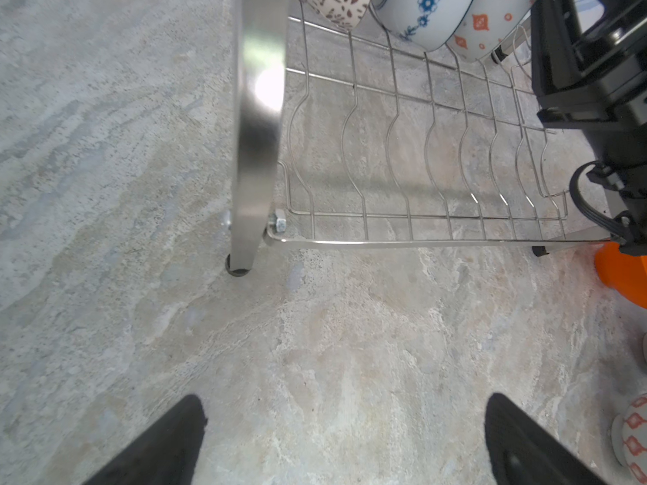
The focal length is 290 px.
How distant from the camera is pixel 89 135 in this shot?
181 millimetres

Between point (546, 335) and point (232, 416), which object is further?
point (546, 335)

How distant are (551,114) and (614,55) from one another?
2.52 inches

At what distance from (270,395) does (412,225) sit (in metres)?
0.163

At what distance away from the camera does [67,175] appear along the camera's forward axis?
17.4 cm

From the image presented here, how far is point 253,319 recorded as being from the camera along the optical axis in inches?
7.51

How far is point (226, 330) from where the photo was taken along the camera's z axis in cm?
18.4

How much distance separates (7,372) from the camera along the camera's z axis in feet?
0.492

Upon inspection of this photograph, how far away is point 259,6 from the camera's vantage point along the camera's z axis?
65mm

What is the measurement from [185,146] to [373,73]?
0.589 ft

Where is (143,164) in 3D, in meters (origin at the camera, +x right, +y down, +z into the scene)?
(-0.109, -0.045, 0.188)

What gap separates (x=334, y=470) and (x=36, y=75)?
0.283m

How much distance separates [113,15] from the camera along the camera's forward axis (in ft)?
0.656

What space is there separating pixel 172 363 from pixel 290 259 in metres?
0.089

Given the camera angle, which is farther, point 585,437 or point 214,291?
point 585,437

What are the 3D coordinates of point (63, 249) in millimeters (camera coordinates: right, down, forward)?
(-137, 3, 166)

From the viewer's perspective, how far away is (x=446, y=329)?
0.787 ft

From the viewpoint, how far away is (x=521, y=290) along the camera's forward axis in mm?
280

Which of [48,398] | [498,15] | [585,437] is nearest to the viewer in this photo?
[48,398]

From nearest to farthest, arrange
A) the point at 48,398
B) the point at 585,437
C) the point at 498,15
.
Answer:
the point at 48,398 < the point at 498,15 < the point at 585,437

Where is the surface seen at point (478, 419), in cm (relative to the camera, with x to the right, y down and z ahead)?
(12.8, 13.7, 23.3)

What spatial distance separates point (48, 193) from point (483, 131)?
36.4 centimetres

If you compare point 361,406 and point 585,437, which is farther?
point 585,437
